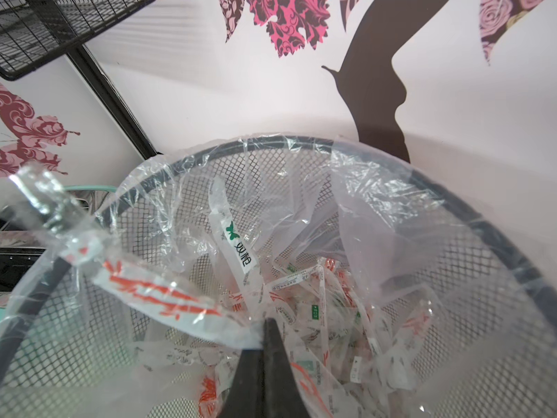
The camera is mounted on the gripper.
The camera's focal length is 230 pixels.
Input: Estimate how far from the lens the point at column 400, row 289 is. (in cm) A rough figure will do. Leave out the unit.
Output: 17
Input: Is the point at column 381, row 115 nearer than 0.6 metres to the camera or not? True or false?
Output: true
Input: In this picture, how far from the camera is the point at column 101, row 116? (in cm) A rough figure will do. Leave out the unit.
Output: 53
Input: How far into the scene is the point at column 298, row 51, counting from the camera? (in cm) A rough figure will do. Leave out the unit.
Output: 24
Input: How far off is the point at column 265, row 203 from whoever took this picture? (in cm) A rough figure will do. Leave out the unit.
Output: 19
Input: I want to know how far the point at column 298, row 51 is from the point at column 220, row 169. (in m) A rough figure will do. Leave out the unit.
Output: 0.15
